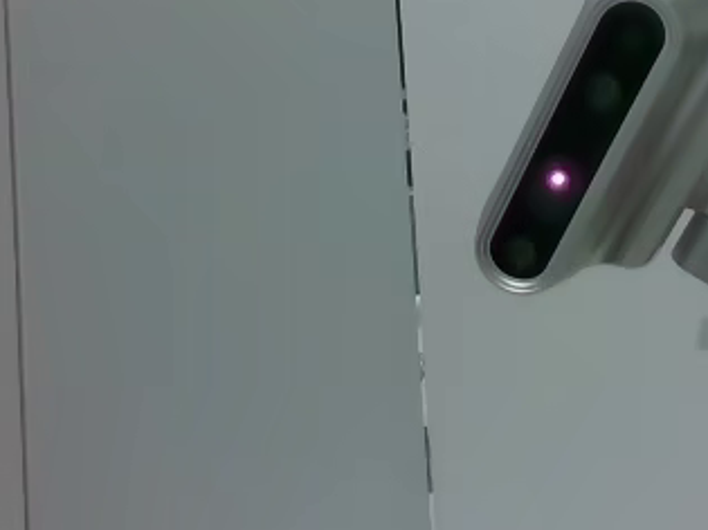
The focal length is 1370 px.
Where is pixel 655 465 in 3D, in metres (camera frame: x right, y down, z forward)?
(0.189, 0.126, 0.879)

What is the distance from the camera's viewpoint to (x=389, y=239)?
0.92m

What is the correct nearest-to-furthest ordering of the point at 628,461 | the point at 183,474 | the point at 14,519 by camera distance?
the point at 14,519
the point at 183,474
the point at 628,461

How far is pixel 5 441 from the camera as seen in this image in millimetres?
571

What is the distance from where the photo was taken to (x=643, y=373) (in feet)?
2.89

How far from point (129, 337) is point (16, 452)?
0.306 ft

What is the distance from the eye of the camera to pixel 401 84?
94.3cm

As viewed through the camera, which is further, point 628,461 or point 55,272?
point 628,461

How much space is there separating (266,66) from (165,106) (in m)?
0.11

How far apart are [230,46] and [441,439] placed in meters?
0.33

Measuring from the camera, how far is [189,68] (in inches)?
28.01

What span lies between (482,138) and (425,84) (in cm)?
5.5

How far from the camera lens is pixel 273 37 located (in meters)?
0.79

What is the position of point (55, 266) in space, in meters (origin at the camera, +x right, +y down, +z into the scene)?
(-0.133, 0.001, 0.605)

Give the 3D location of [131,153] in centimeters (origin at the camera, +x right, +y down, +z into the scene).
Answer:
(-10.8, -5.4, 66.2)

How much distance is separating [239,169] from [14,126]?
0.596ft

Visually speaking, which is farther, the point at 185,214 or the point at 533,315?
the point at 533,315

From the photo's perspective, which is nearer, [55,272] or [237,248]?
[55,272]

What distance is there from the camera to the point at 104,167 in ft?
2.10

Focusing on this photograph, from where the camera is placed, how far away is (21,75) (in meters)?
0.59

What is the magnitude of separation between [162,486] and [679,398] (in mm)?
361

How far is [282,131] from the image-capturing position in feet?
2.61

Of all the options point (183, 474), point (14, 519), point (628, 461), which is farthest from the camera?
point (628, 461)
